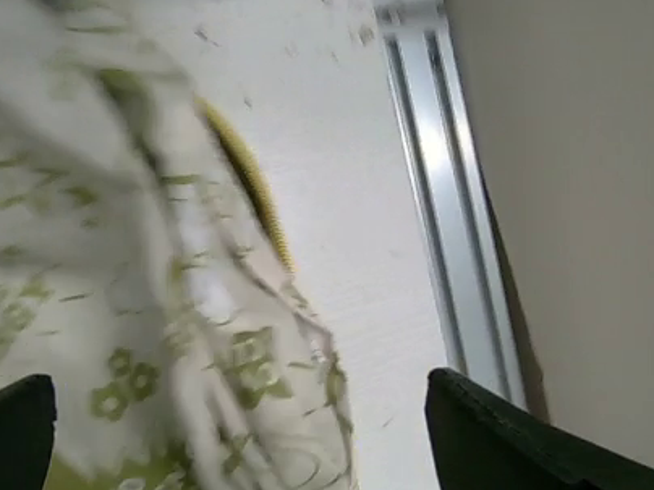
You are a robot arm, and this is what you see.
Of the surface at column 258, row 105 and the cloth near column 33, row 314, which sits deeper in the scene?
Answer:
The surface at column 258, row 105.
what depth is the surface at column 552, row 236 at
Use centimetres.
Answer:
41.4 cm.
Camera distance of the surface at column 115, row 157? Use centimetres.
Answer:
22.2 cm.
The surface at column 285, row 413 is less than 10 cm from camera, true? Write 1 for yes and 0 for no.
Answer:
0
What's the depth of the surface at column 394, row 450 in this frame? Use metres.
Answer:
0.404 m.
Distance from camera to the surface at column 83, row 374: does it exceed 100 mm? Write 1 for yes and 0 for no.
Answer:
1
